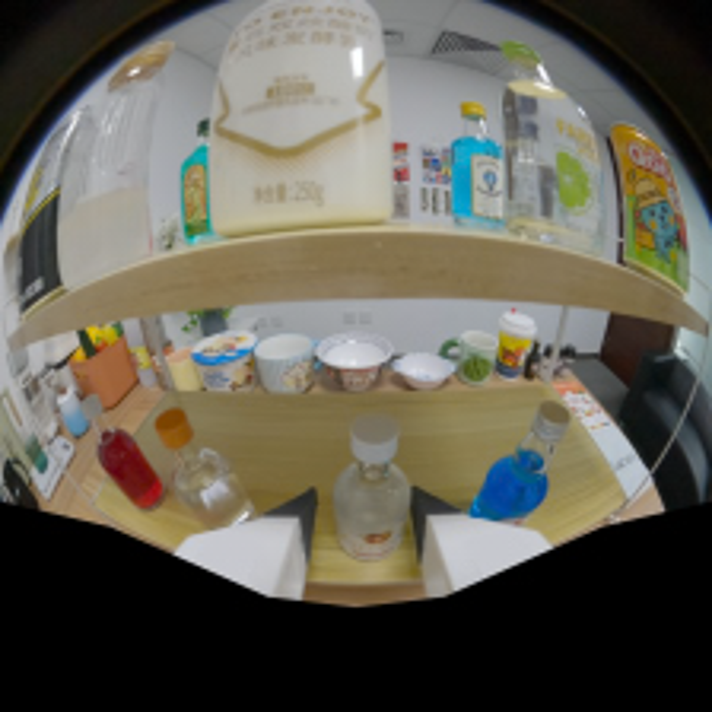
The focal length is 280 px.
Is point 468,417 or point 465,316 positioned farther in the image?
point 465,316

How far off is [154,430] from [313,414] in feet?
0.585

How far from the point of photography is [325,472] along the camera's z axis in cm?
20.0

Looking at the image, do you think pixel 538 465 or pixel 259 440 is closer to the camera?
pixel 538 465

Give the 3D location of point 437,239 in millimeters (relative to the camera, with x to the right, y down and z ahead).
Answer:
(12, -18, 38)

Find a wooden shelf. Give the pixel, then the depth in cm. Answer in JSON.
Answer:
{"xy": [367, 262], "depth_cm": 4.0}

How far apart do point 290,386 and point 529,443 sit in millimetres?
465

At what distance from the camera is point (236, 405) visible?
0.274 meters

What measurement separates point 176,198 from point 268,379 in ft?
4.558

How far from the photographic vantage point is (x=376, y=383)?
0.585 meters

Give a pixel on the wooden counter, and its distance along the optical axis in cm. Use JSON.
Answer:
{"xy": [462, 437], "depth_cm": 22.5}

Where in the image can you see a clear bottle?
(535,150)

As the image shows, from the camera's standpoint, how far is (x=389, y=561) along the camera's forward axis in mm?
133

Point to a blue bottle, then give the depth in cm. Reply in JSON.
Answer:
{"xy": [478, 173], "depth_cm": 12.5}

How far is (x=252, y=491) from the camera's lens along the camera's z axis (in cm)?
18.0

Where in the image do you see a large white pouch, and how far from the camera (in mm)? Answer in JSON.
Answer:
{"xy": [303, 128], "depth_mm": 41}

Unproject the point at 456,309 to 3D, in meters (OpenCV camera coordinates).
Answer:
(0.737, -0.355, 1.940)

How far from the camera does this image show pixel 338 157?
0.046 m

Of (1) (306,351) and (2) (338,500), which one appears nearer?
(2) (338,500)

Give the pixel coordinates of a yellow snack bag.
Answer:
(650, 208)

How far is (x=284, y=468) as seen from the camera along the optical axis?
0.202 m

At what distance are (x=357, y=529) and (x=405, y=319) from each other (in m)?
1.934

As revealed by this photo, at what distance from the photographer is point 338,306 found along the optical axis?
6.382ft
